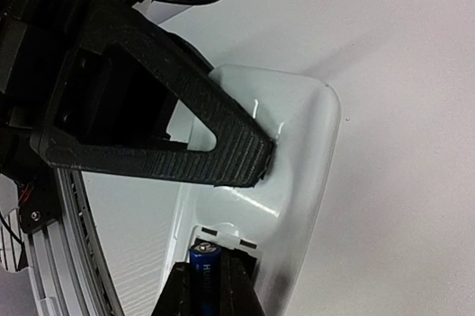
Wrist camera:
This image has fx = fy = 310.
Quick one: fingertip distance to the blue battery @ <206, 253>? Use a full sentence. From the fingertips, the distance to the blue battery @ <206, 253> comes to 0.014 metres.
